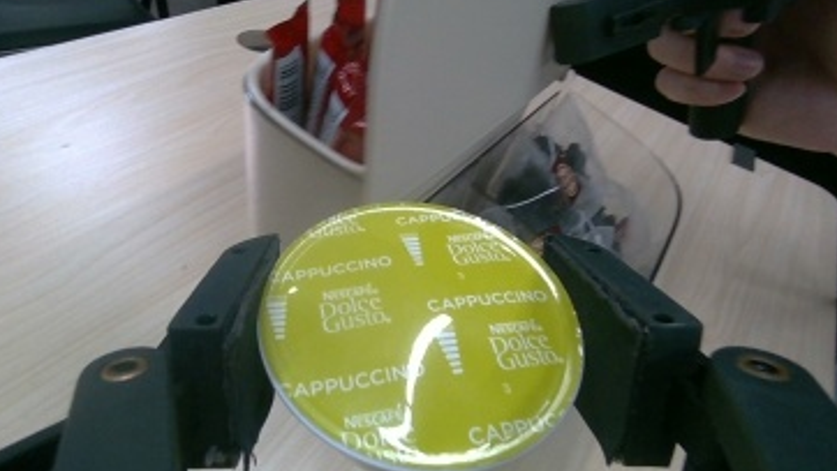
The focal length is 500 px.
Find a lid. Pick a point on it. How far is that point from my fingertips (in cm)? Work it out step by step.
Where the fingertips would meet: pixel (405, 273), depth ≈ 11.4 cm
Lid: pixel (419, 331), depth ≈ 8.0 cm
Forward = object depth - fingertip depth = 8.0 - 11.4 = -3.4 cm
Right of the fingertips ≈ -0.1 cm
Down from the fingertips ≈ 0.7 cm
Distance = √(forward² + right² + down²) = √((-3.4)² + (-0.1)² + 0.7²) = 3.5 cm
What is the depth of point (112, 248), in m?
0.293
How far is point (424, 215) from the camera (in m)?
0.094
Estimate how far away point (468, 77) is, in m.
0.167
